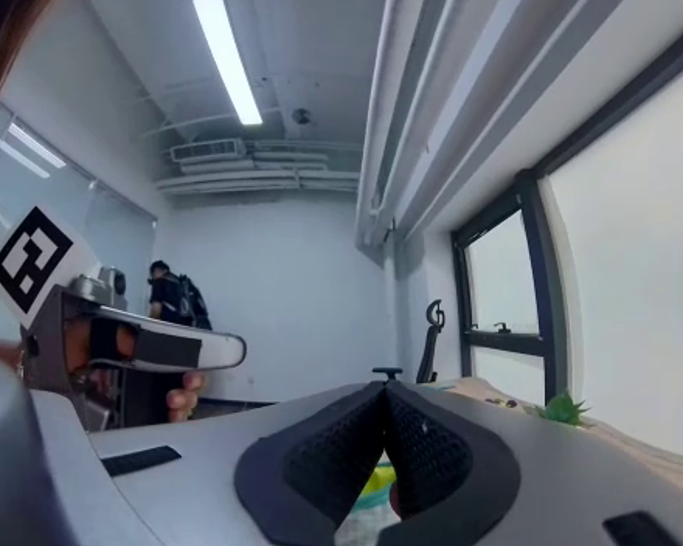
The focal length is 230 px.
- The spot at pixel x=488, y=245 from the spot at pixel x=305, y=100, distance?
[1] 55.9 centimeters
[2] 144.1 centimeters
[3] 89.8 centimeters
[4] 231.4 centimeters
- 4
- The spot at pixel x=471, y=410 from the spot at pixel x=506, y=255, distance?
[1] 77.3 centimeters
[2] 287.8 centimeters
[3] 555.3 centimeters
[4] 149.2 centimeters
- 4
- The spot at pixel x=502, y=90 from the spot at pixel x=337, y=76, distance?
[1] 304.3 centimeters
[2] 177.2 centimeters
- 2
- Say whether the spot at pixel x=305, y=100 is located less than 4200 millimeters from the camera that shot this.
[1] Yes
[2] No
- 1
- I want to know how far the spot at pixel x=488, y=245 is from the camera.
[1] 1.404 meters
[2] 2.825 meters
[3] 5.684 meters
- 1
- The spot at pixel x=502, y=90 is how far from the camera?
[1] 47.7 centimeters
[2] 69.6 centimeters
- 2
